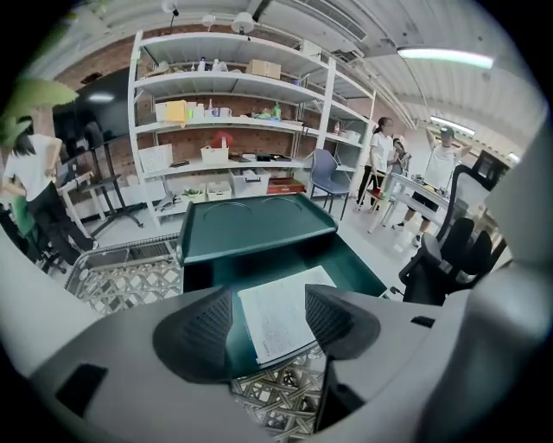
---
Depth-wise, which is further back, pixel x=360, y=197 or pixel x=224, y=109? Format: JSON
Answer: {"answer": "pixel x=360, y=197"}
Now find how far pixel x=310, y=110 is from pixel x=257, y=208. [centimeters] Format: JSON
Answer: {"answer_cm": 233}
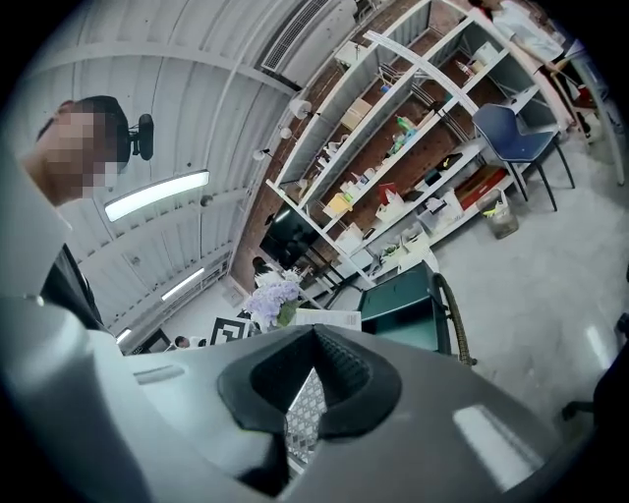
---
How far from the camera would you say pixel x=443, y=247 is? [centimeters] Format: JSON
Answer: {"answer_cm": 126}
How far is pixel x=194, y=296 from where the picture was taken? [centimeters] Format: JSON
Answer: {"answer_cm": 375}
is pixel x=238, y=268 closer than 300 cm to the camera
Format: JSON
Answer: {"answer": false}
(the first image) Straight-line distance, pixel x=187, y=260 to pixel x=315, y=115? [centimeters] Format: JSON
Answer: {"answer_cm": 253}
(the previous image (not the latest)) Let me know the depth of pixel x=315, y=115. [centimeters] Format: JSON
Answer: {"answer_cm": 173}
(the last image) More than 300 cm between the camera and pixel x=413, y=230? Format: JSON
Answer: {"answer": false}
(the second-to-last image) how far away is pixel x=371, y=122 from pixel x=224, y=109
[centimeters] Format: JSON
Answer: {"answer_cm": 218}
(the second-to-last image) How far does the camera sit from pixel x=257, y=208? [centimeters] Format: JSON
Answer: {"answer_cm": 24}
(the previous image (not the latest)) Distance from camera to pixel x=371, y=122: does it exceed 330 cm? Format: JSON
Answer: {"answer": false}
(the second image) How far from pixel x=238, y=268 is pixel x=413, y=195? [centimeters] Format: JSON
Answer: {"answer_cm": 496}
